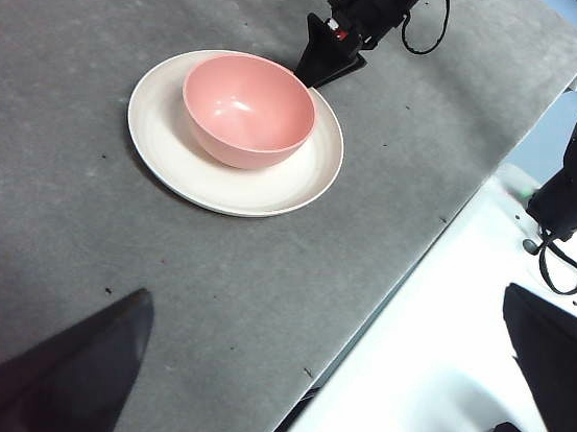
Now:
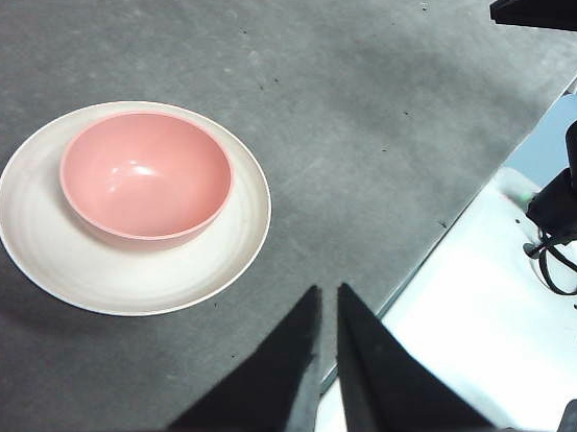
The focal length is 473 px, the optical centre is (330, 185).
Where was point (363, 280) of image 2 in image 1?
[363, 274]
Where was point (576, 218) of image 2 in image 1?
[576, 210]
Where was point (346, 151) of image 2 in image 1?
[347, 145]
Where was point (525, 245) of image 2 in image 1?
[525, 242]
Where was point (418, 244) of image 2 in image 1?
[418, 239]
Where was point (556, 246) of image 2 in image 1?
[555, 242]
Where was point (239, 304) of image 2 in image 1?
[238, 296]
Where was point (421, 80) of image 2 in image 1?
[422, 75]
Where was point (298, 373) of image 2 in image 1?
on the gripper
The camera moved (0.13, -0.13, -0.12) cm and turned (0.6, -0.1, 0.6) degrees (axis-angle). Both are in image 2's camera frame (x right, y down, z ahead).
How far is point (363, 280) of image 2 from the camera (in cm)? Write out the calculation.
In image 1: (363, 274)
Lens distortion: small
Without the rotation = (363, 274) rotated by (-0.6, 0.1, -0.6) degrees = (365, 279)
Disparity in x = 365 - 363 = 2 px, too small to triangulate
Depth by eye ≈ 43.1 cm
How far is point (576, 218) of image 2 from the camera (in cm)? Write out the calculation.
In image 1: (576, 210)
Lens distortion: small
Without the rotation = (576, 210) rotated by (-0.6, 0.1, -0.6) degrees = (577, 212)
Disparity in y = 212 - 218 = -6 px, too small to triangulate
Depth by eye ≈ 49.8 cm
